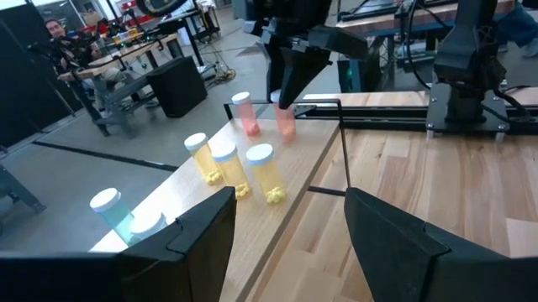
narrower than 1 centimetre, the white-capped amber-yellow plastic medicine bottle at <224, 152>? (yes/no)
No.
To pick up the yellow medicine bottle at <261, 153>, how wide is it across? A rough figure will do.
Approx. 2 centimetres.
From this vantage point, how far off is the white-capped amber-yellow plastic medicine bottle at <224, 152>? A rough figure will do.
Approx. 27 centimetres.
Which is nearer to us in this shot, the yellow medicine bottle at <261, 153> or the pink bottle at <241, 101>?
The yellow medicine bottle.
